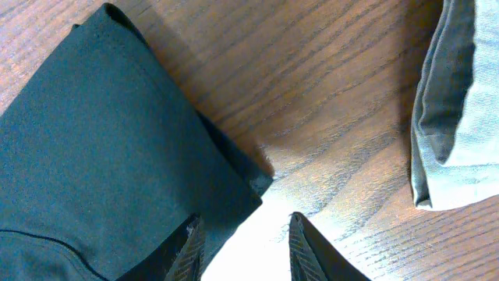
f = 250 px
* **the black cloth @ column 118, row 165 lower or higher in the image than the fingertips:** higher
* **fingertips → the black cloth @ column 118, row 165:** 3.4in
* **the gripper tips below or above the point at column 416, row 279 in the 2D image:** above
